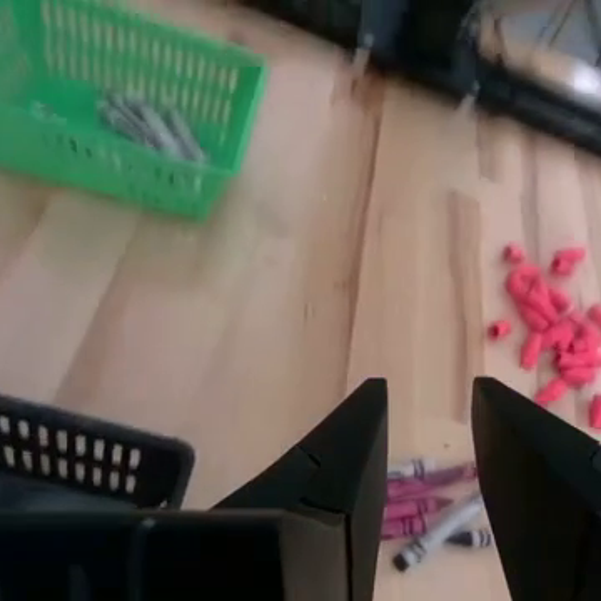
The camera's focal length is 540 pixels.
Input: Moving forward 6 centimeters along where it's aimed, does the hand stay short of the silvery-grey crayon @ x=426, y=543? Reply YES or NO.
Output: YES
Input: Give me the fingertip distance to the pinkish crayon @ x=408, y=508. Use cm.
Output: approximately 19.2 centimeters
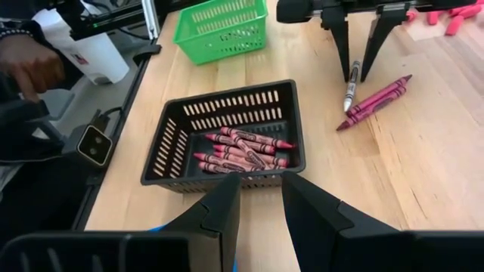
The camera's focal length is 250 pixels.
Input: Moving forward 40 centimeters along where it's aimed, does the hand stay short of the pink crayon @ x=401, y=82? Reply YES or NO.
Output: NO
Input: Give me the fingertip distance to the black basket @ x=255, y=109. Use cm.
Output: approximately 18.7 centimeters
